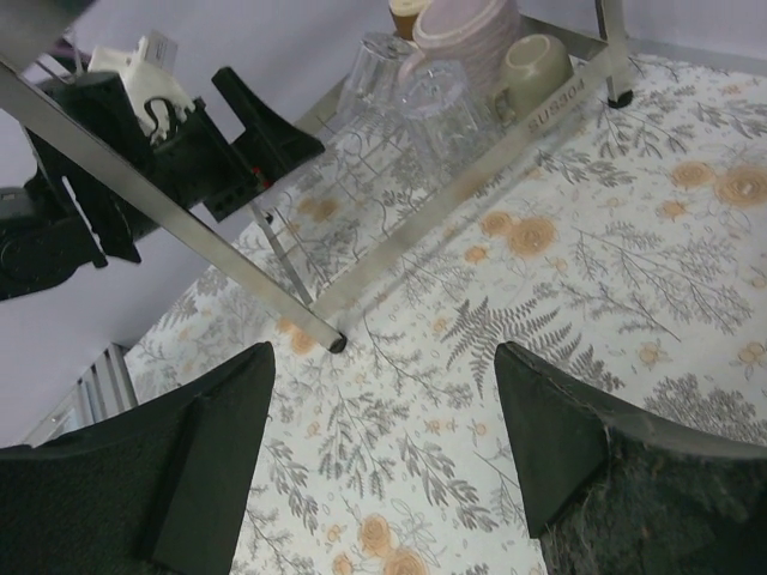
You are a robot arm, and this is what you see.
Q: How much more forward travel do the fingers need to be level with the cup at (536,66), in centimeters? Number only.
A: 32.9
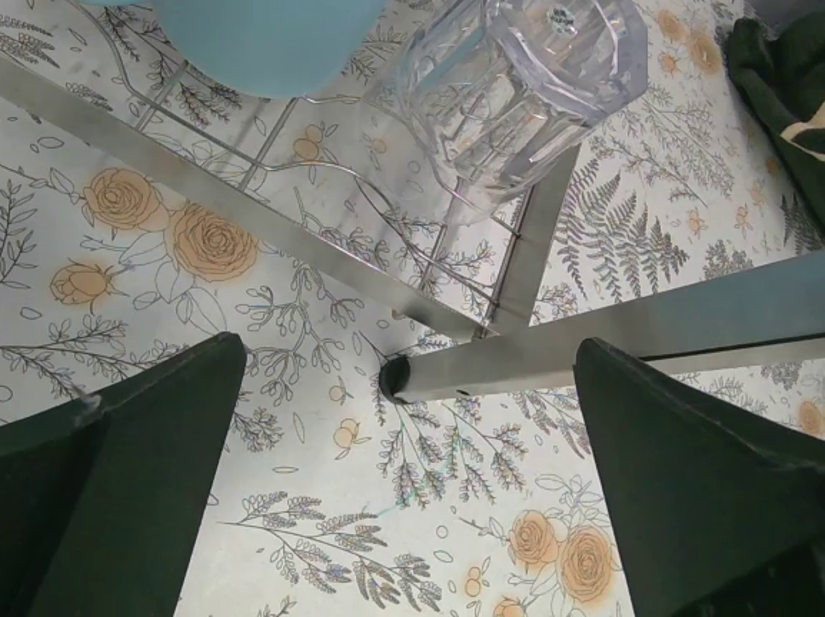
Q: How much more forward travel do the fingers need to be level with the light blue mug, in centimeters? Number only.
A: 9.7
